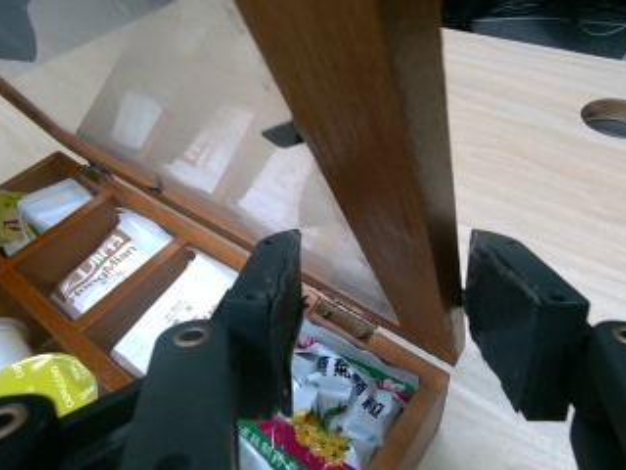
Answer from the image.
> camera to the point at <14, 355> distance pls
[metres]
The depth is 0.194 metres.
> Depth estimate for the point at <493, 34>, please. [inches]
Roughly 62.7 inches from the viewpoint.
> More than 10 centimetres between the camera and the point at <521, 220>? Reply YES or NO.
YES
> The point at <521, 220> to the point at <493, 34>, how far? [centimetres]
About 166.3 centimetres.
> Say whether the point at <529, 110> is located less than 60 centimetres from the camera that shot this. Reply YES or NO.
YES
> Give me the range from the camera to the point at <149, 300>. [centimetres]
I'd say 19.0 centimetres.
